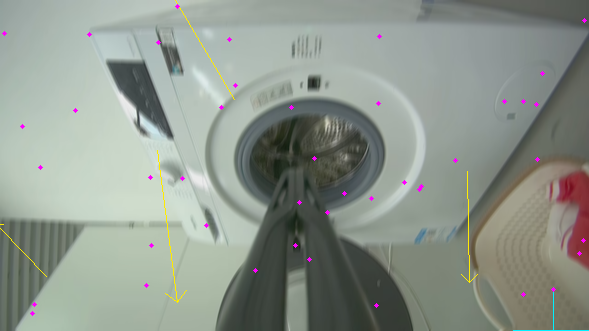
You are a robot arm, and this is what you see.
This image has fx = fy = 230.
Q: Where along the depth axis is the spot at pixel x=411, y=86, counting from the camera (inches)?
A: 15.5 in
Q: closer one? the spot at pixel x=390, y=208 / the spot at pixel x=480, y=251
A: the spot at pixel x=480, y=251
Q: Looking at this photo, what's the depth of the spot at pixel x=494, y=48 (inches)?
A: 14.0 in
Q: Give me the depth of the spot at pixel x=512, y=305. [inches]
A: 15.9 in
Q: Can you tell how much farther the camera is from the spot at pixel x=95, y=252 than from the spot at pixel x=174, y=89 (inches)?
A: 35.8 in
